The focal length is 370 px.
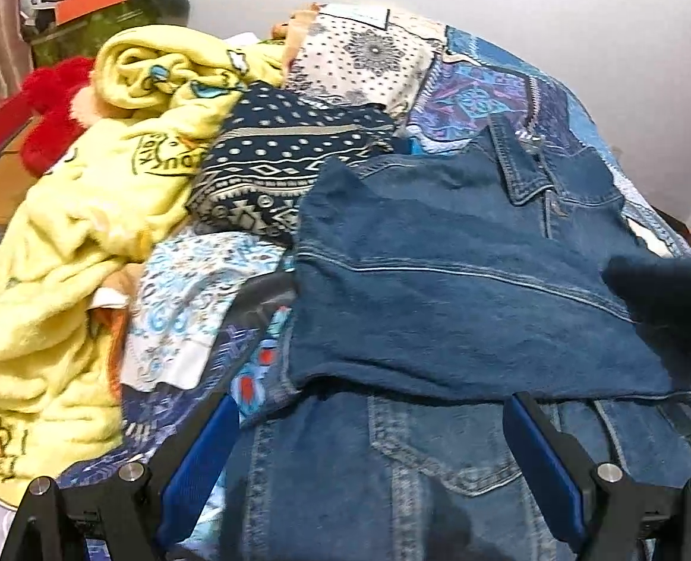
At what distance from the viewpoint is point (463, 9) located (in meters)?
1.083

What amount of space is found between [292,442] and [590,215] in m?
0.365

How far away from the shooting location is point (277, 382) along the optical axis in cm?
20.2

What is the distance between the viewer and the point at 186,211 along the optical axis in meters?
0.319

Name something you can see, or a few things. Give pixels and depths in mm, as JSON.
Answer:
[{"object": "patchwork quilt", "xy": [488, 87], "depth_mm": 540}]

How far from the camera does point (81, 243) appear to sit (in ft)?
0.816

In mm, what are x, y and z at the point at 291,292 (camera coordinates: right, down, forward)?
(-42, 9, 282)

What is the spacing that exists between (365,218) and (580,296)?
190mm

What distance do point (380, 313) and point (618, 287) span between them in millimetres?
224

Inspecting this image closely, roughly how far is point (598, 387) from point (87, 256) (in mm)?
403

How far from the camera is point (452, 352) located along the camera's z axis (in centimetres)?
21.3

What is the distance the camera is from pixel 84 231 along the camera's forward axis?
248 millimetres

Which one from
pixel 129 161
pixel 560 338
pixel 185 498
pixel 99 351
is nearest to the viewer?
pixel 185 498

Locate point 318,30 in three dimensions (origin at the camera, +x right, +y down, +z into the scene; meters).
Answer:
(-0.051, -0.408, 0.495)

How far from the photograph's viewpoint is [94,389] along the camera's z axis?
0.241 meters

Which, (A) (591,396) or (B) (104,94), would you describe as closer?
(A) (591,396)

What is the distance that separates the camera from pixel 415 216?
30.1 cm

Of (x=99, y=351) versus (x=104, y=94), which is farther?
(x=104, y=94)
